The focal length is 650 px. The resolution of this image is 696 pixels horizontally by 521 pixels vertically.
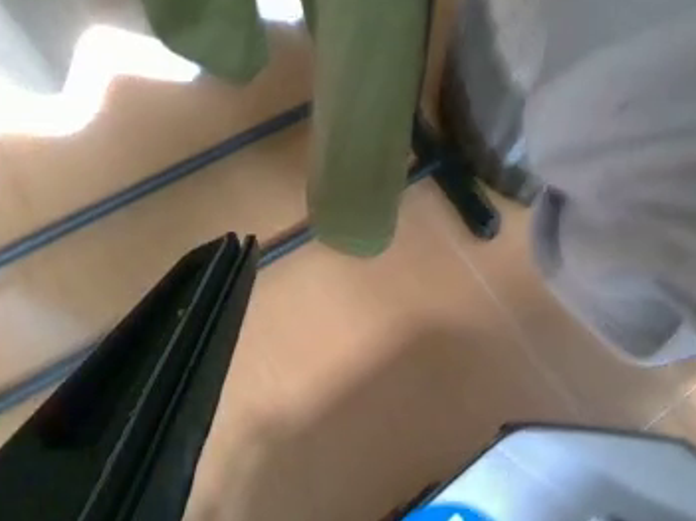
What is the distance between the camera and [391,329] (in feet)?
2.573

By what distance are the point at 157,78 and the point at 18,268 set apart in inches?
11.60

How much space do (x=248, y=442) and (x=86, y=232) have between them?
1.056 feet

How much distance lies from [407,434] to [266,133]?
0.426m

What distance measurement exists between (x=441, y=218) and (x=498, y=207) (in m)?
0.080

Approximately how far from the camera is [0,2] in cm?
77.2

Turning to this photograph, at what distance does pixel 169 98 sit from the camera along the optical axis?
891 millimetres

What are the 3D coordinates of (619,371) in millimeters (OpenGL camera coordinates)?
(339, -138, -765)

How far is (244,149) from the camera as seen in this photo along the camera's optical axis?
2.846 ft

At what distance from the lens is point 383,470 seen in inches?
28.77

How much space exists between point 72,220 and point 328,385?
364 millimetres

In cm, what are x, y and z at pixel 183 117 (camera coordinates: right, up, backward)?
(-20.8, 18.5, -88.2)

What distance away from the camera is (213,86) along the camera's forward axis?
0.898m

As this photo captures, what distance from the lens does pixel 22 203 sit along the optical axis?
841 mm

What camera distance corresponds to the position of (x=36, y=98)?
88.5 centimetres

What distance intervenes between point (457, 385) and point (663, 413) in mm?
262

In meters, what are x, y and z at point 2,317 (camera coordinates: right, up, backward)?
(-0.386, -0.066, -0.793)

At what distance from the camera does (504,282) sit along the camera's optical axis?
81.0 cm
